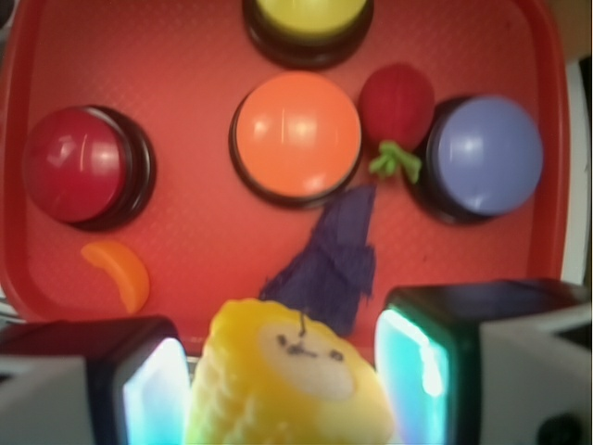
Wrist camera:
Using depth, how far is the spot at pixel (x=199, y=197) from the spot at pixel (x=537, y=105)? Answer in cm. I get 25.1cm.
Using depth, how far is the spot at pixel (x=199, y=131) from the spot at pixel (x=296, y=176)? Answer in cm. I get 7.9cm.
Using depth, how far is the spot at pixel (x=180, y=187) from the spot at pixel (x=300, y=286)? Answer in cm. I get 10.7cm.
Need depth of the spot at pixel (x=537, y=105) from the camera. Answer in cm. Approximately 20.2cm.
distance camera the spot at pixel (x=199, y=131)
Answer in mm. It's roughly 208mm from the lens.
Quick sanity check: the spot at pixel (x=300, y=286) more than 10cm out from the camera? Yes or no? Yes.
